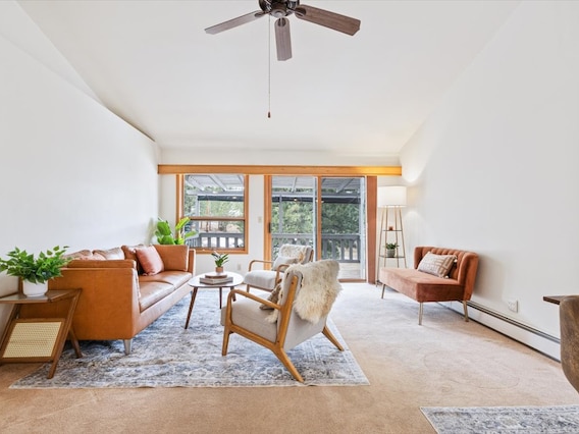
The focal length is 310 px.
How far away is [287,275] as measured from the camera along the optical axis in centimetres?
230

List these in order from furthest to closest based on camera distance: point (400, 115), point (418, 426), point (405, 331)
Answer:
point (400, 115)
point (405, 331)
point (418, 426)

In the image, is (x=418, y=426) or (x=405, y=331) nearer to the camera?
(x=418, y=426)

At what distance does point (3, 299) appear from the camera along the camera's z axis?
2.30 meters

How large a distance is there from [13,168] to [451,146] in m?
4.77

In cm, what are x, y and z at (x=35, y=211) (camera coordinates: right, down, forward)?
(-230, -5, 282)

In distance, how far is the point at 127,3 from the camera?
2.94 m

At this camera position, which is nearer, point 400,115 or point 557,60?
point 557,60

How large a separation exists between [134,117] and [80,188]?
68.5 inches

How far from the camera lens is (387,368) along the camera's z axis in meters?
2.45

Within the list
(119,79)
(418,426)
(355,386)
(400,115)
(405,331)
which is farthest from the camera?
(400,115)

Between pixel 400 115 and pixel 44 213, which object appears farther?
pixel 400 115

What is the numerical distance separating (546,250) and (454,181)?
1627mm

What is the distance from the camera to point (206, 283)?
3402mm

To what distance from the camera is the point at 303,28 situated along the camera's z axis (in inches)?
128

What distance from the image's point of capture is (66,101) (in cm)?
326

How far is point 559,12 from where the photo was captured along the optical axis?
2.59 metres

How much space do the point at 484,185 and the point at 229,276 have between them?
122 inches

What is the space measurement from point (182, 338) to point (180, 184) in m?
3.56

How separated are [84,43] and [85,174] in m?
1.41

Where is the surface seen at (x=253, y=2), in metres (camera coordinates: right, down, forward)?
(-0.34, -2.01, 2.95)

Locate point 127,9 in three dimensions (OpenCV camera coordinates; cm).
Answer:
(-155, -199, 300)

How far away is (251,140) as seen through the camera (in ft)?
18.0
